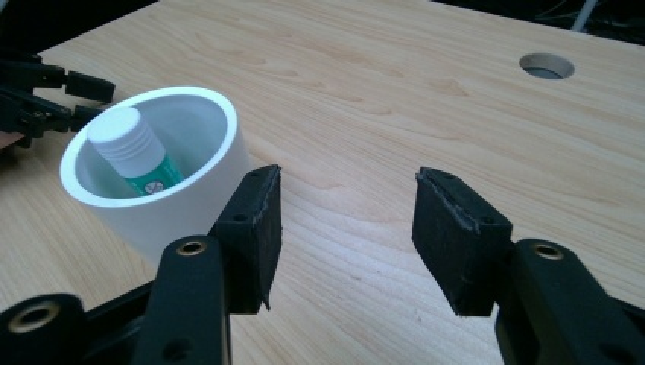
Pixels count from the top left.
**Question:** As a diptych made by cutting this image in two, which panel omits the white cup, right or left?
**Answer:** right

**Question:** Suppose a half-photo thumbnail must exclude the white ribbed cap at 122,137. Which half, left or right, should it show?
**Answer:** right

